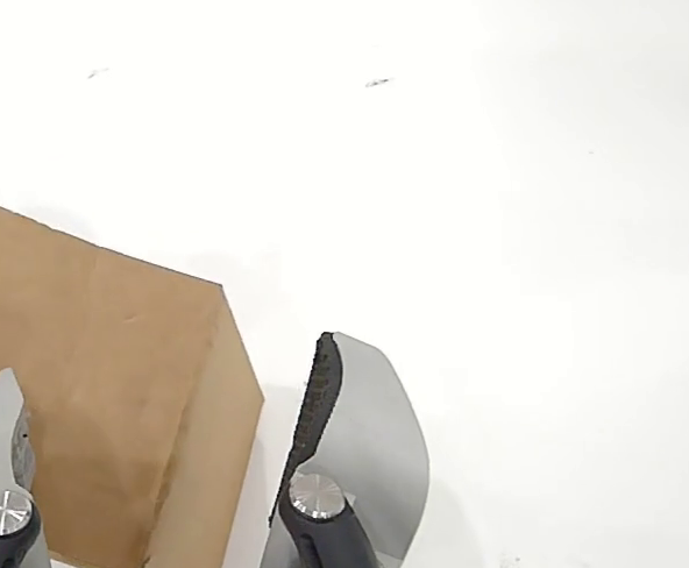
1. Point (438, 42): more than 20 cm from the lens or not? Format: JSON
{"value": true}
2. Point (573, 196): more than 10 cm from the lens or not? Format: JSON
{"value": true}
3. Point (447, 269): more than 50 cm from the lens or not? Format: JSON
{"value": false}
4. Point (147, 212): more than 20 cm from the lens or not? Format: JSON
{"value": true}
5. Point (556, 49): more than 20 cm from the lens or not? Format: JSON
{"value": true}
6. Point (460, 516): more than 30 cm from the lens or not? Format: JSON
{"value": false}
